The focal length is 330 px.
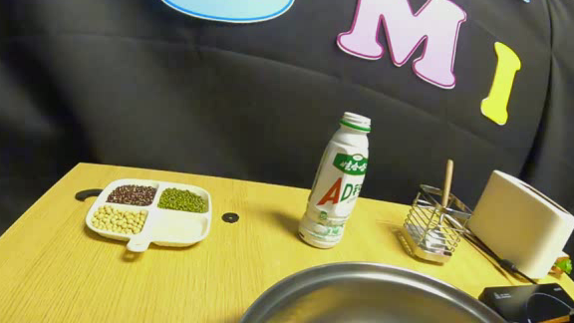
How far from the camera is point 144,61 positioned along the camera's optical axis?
542 millimetres

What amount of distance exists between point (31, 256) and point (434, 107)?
89.9 centimetres

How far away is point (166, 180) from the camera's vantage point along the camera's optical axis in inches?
21.21

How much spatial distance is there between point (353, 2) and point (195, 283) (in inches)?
27.71

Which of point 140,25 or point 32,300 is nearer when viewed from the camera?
point 32,300

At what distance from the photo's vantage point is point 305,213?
44.7 cm

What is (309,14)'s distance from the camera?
62.4 cm

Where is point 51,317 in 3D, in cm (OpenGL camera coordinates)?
(-19.6, -14.3, -18.3)

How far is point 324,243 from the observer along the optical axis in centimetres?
43.1

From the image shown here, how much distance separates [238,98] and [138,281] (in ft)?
1.541

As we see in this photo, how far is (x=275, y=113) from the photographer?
0.678 m

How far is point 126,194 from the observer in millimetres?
409

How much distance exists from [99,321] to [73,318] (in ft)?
0.081

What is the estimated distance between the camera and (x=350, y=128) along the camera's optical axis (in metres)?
0.404

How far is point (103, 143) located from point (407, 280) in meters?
0.570

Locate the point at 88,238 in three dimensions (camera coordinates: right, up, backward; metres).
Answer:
(-0.231, -0.096, -0.309)

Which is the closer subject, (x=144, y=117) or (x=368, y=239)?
(x=368, y=239)

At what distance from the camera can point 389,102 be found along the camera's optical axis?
74.9 cm

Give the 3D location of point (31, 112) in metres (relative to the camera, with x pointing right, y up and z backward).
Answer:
(-0.472, 0.140, -0.466)

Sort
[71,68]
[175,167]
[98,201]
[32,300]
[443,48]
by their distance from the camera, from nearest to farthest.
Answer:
[32,300] < [98,201] < [71,68] < [175,167] < [443,48]

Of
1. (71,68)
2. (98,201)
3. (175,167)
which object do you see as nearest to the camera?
(98,201)

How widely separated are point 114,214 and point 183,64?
37.1cm

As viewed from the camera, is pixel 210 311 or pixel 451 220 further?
pixel 451 220
